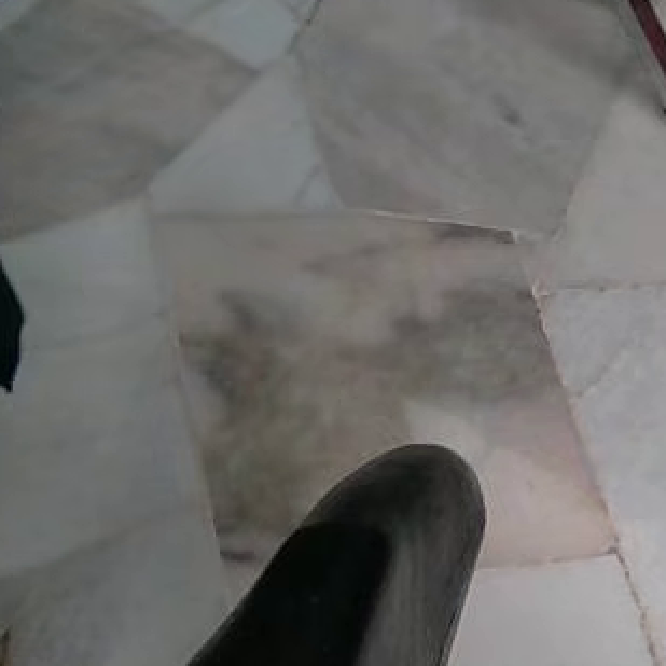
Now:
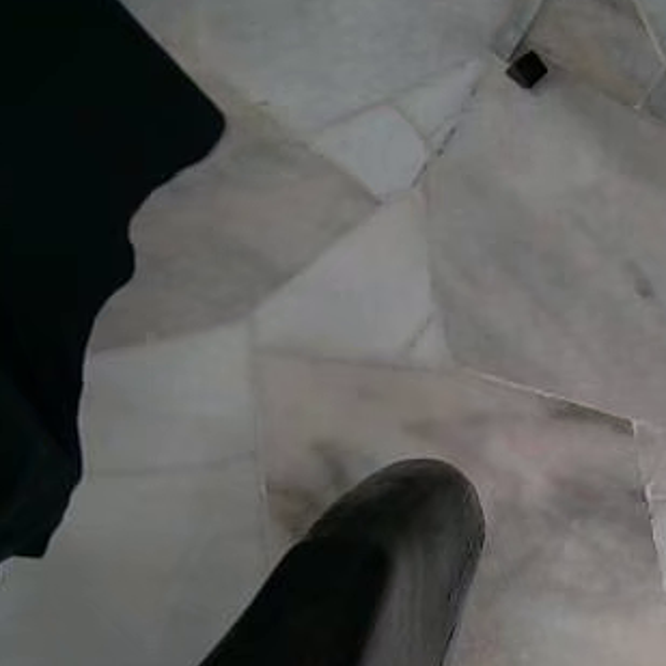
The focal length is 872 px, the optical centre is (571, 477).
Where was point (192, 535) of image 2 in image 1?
[113, 394]
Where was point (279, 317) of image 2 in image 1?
[173, 188]
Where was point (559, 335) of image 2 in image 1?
[437, 166]
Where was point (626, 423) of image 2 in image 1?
[507, 234]
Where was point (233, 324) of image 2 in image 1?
[131, 200]
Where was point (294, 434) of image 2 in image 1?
[199, 289]
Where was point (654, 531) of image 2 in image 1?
[543, 324]
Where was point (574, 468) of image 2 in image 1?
[464, 280]
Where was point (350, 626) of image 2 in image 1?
on the gripper
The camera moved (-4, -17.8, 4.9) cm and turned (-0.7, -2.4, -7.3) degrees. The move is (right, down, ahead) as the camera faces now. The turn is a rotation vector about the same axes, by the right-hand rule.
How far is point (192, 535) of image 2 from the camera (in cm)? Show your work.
Match in image 1: (113, 394)
Lens distortion: small
Without the rotation = (113, 394) rotated by (0.7, 2.4, 7.3) degrees = (172, 331)
Disparity in y = 331 - 535 = -204 px
Pixels from centre = 331 - 477 = -146 px
Depth = (focal length × move down - pixels from centre × move ahead) / disparity = (872 × (-17.8) - (-146) × 4.9) / (-204) = (-15521.6 - (-715.4)) / (-204) = -14806.2 / (-204) = 72.6 cm
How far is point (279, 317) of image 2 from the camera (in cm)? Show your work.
Match in image 1: (173, 188)
Lens distortion: small
Without the rotation = (173, 188) rotated by (0.7, 2.4, 7.3) degrees = (254, 136)
Disparity in y = 136 - 317 = -181 px
Pixels from centre = 136 - 477 = -341 px
Depth = (focal length × move down - pixels from centre × move ahead) / disparity = (872 × (-17.8) - (-341) × 4.9) / (-181) = (-15521.6 - (-1670.9)) / (-181) = -13850.7 / (-181) = 76.5 cm
